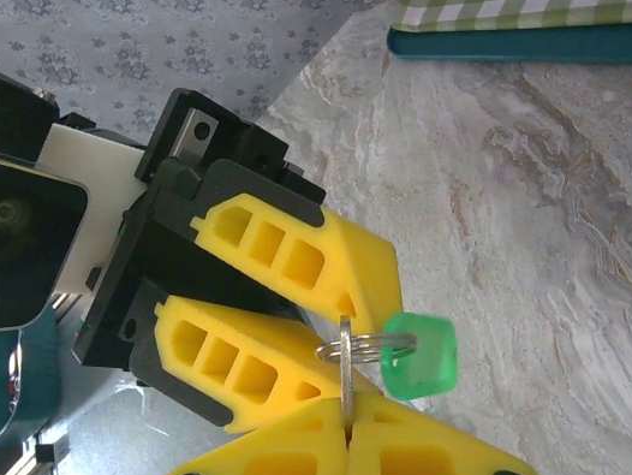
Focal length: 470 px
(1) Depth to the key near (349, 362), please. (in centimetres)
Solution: The key near (349, 362) has a depth from the camera of 8.4 cm.
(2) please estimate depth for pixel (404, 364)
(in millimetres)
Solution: The camera sees pixel (404, 364) at a depth of 109 mm.
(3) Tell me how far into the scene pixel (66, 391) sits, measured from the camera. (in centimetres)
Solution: The z-distance from the camera to pixel (66, 391) is 77.8 cm.
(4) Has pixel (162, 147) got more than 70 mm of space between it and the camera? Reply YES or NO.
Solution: YES
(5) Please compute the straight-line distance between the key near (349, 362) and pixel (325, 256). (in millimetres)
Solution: The Euclidean distance from the key near (349, 362) to pixel (325, 256) measures 42 mm.
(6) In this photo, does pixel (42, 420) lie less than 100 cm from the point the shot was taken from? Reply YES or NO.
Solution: YES
